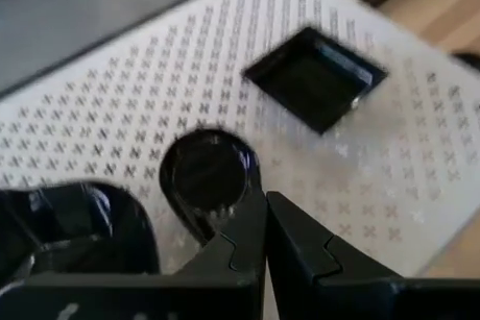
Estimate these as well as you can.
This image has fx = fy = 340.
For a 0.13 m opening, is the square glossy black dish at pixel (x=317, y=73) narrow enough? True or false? true
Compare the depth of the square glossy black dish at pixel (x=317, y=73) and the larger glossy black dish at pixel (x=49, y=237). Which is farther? Comparing how far the square glossy black dish at pixel (x=317, y=73) and the larger glossy black dish at pixel (x=49, y=237) are from the camera, the farther is the square glossy black dish.
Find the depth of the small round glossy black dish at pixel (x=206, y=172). Seen from the camera, the small round glossy black dish at pixel (x=206, y=172) lies at a depth of 0.170 m.
